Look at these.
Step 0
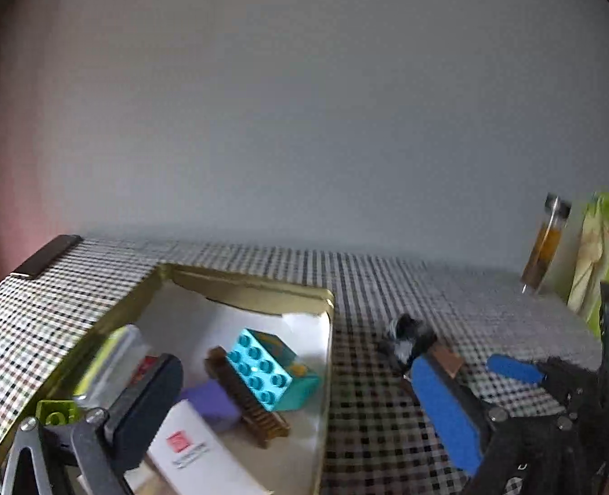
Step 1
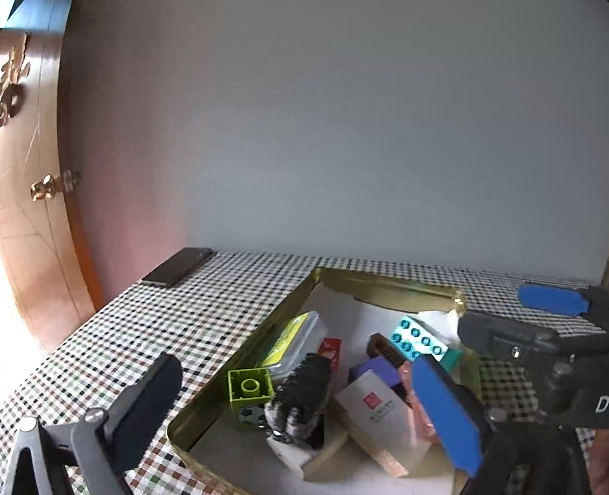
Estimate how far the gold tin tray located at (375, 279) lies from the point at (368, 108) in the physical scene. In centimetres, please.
30.1 centimeters
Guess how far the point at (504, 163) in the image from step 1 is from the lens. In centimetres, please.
40.2 centimeters
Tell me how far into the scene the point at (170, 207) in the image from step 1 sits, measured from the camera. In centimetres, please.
57.3 centimeters
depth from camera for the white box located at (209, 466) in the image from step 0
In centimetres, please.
10.7 centimeters
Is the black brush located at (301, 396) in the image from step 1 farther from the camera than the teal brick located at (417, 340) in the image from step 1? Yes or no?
No
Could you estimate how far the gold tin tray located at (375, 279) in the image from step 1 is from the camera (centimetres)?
33.1 centimeters
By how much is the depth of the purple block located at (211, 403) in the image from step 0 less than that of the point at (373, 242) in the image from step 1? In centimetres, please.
35.1 centimeters
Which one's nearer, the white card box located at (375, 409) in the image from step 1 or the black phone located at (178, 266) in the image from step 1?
The white card box
